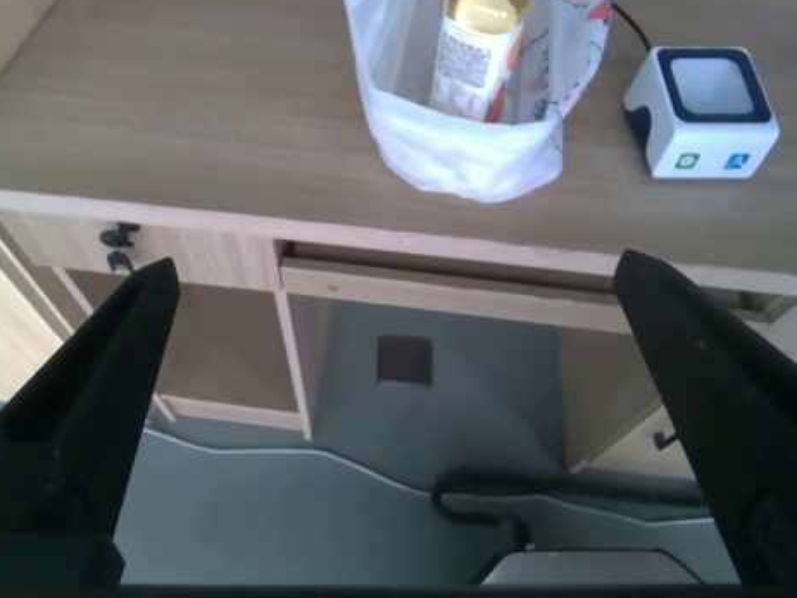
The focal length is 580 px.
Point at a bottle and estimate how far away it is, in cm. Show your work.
Pixel: (482, 40)
Endpoints: (441, 39), (519, 52)
Apparent size = √((519 − 441)² + (52 − 39)²) = 79 px
Real size ≈ 6.3 cm
Distance = focal length × real size / apparent size = 580 × 6.3 / 79 = 46.3 cm
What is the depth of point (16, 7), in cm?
59.7
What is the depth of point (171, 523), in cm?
101.5
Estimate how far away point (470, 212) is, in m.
0.489
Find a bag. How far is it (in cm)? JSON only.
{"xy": [482, 161], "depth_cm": 44.2}
